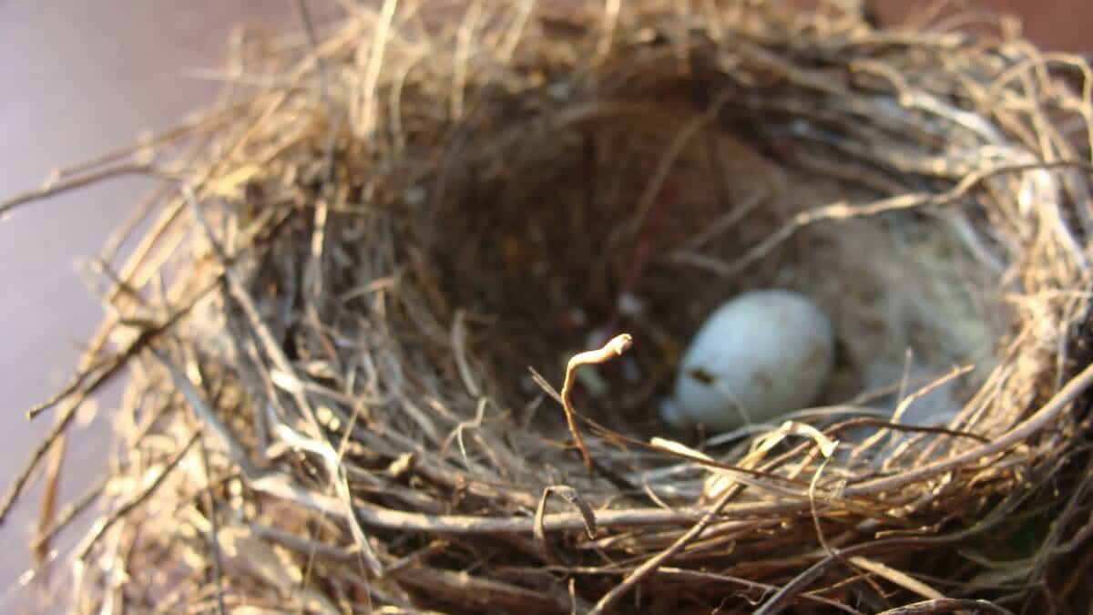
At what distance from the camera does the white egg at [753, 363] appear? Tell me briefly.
17.6 cm from the camera.
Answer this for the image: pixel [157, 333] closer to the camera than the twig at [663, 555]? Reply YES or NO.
NO.
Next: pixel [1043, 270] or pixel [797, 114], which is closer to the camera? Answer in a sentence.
Pixel [1043, 270] sits closer.
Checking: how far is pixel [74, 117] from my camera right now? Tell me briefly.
Depth: 21.3 cm.
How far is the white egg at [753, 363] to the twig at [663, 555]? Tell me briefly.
Close to 4.8 cm.
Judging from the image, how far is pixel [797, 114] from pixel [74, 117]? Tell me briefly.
About 9.7 cm.
